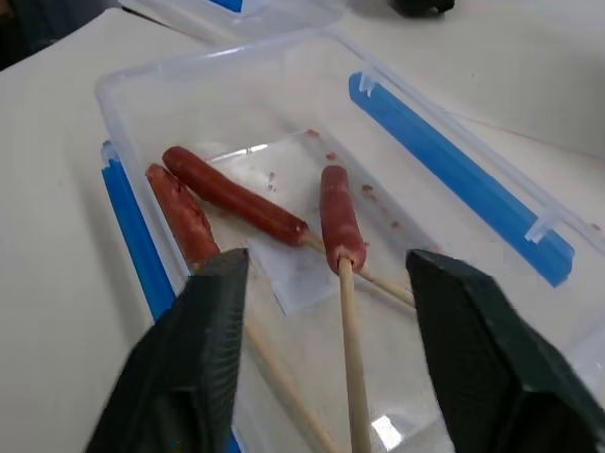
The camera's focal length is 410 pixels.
So which is further, point [345, 129] or point [102, 230]?
Answer:
point [345, 129]
How far is it from point [345, 129] over to point [597, 157]? [cm] A rough figure will do. Digits only.
Answer:
19
Which sits closer to the camera, point [255, 204] or point [277, 116], in this frame?
Answer:
point [255, 204]
I need to know: is point [357, 216] nearer the camera than point [597, 157] is? Write 1 for yes and 0 for no.
Answer:
1
Taking depth into account, what's the distance between point [255, 204] and point [89, 226]? [cm] A rough figure will do. Digits only.
Answer:
10
need distance point [102, 230] to point [357, 216]
[cm] A rough figure will do. Digits only.
Answer:
15
